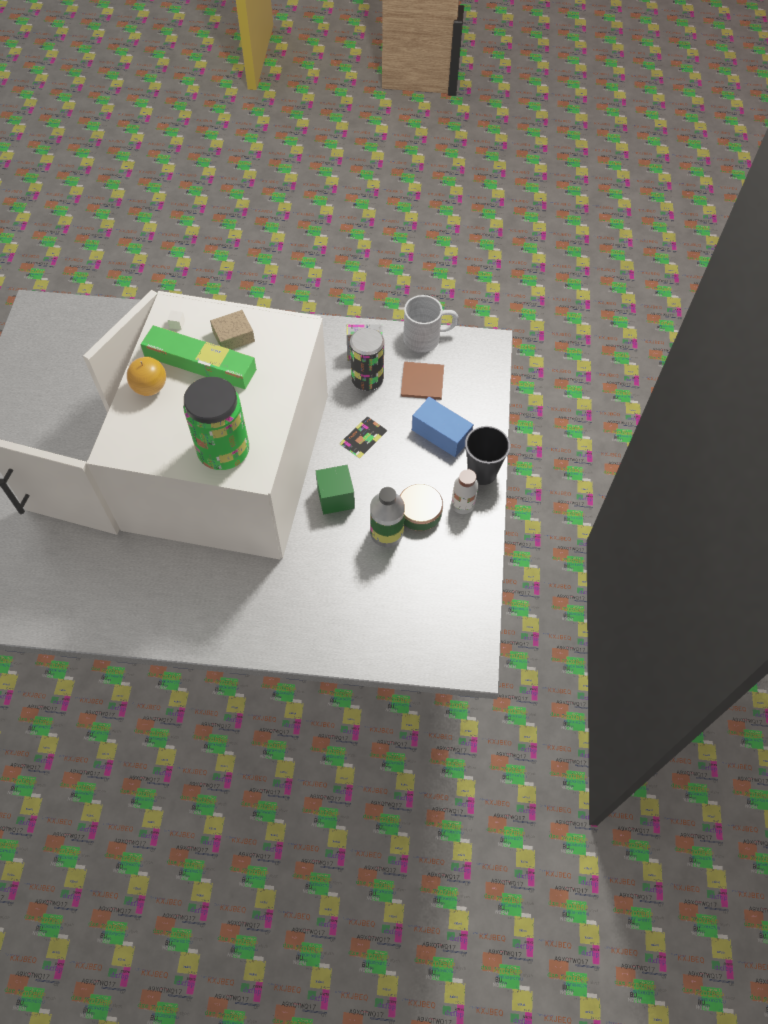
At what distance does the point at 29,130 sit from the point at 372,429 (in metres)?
2.60

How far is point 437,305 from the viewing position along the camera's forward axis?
6.067ft

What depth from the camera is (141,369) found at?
149.9cm

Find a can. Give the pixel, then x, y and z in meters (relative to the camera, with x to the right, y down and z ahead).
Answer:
(367, 359), at (-0.032, -0.292, 1.749)

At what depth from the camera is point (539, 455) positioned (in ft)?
9.36

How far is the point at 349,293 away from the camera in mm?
3174

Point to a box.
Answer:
[232,330]

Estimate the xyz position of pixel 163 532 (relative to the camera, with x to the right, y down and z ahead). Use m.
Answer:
(-0.398, 0.037, 1.650)

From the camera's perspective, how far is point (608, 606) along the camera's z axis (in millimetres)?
2320

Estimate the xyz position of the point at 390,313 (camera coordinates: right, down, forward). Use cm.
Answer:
(2.2, -68.0, 313.2)

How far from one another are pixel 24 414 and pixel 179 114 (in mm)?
2289

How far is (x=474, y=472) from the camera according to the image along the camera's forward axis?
1.70 meters

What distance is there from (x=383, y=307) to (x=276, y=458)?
1.78m

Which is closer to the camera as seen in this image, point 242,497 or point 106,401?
point 242,497

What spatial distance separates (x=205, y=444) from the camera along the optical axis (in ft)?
4.61

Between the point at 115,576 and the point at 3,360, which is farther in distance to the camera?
the point at 3,360

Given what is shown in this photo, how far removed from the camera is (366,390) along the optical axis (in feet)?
6.02

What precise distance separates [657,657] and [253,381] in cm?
96.0

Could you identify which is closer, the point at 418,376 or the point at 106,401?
the point at 106,401
